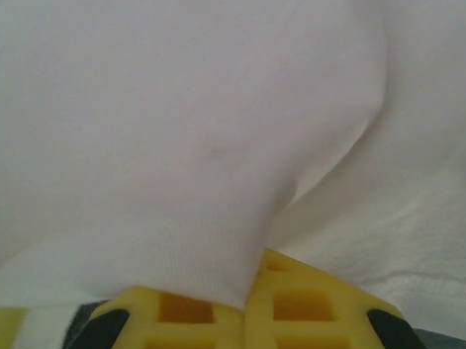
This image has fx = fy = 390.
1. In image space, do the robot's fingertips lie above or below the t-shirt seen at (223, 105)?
Below.
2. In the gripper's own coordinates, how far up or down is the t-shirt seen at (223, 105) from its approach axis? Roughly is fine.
11 mm up.
